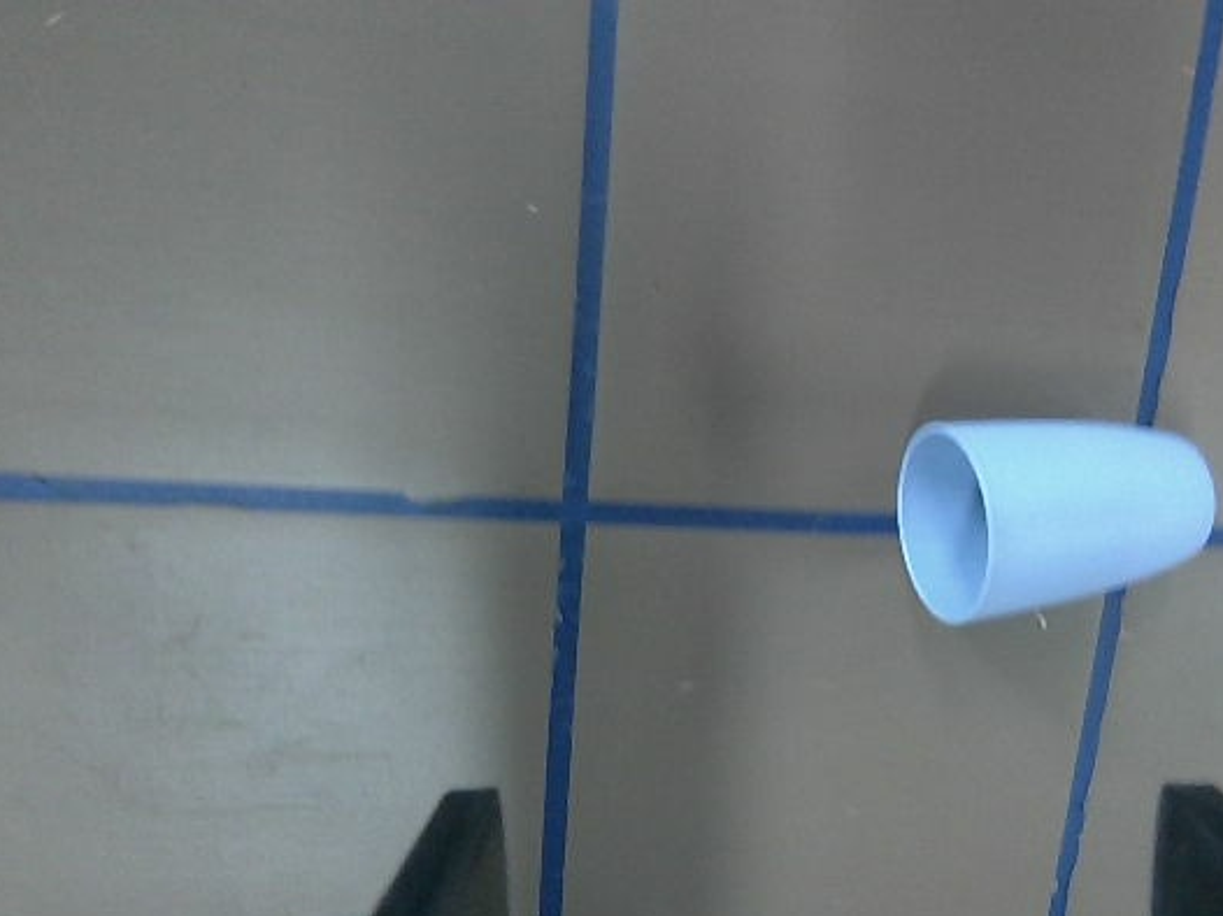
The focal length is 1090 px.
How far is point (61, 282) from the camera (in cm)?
38.0
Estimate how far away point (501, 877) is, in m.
0.15
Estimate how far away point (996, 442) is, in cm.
41.0
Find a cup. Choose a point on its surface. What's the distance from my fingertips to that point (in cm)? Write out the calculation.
Where the fingertips would meet: at (827, 818), depth ≈ 15.9 cm
Cup: at (1021, 517), depth ≈ 39.5 cm
Ahead = object depth − fingertip depth = 39.5 − 15.9 = 23.6 cm
Right of the fingertips ≈ 8.7 cm
Down from the fingertips ≈ -5.2 cm
Distance = √(ahead² + right² + down²) = √(23.6² + 8.7² + (-5.2)²) = 25.7 cm
